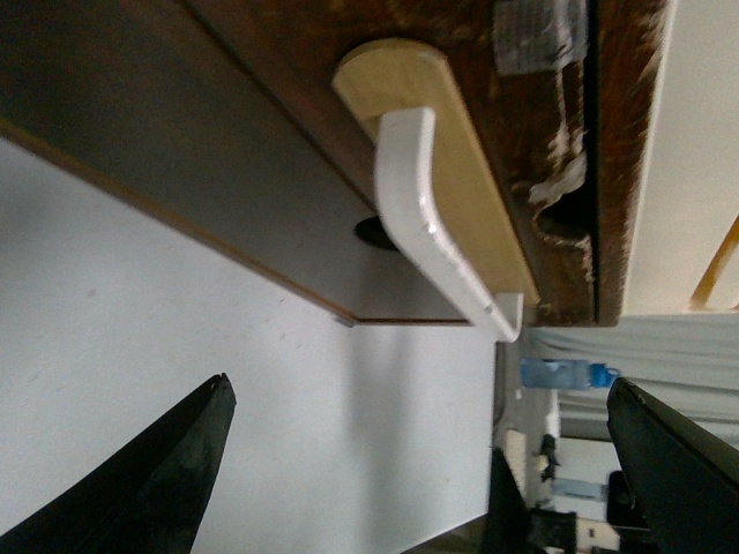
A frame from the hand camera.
1. What is the true 3D distance from the surface at (285, 458) to the surface at (639, 421)? Tell me briefly.
About 10.9 in apart.
2. How far is the surface at (258, 433) located from the surface at (344, 487)? Answer in a sentence.
The distance is about 5.2 in.
3. The surface at (47, 139) — depth? Tell me briefly.
Somewhere near 6.6 in.
4. distance from camera to the surface at (639, 421)? Answer in a sentence.
The camera is 3.5 in from the surface at (639, 421).
5. The surface at (47, 139) from the surface at (628, 29), distance? Answer in a sentence.
That's roughly 7.4 in.
6. Quick one: depth of the surface at (628, 29)? Tell me briefly.
3.7 in, roughly.
7. Tell me how far into the scene the surface at (285, 458) sits, measured from the camera. Tell me briefly.
Somewhere near 12.7 in.
